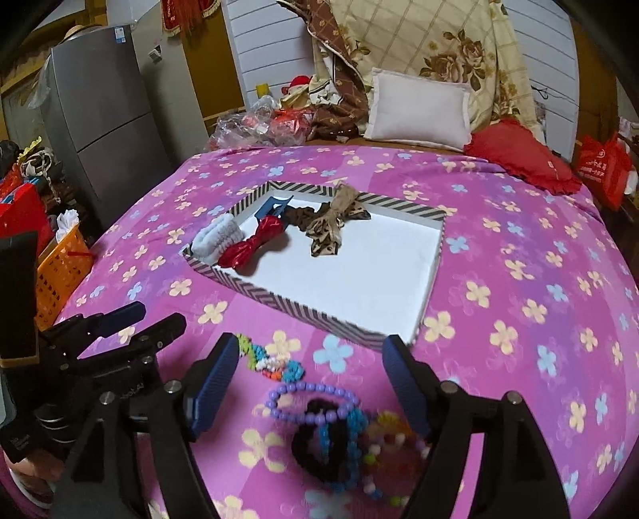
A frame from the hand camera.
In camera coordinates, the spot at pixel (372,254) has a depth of 13 inches.
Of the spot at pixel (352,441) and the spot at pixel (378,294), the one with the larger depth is the spot at pixel (378,294).
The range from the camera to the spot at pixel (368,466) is 6 inches.
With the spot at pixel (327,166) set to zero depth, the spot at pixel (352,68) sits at 5 inches.
